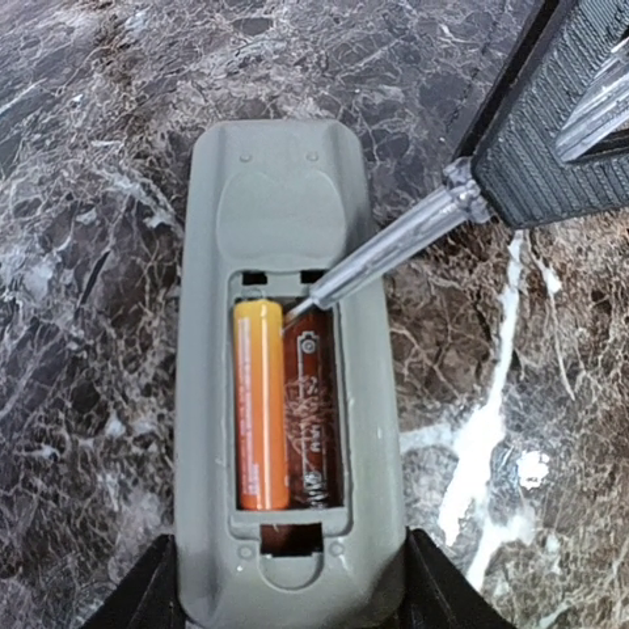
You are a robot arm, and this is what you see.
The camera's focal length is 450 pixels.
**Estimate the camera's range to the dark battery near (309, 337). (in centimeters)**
9.9 centimeters

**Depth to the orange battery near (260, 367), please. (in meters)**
0.091 meters

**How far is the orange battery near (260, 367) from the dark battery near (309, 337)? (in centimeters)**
1.4 centimeters

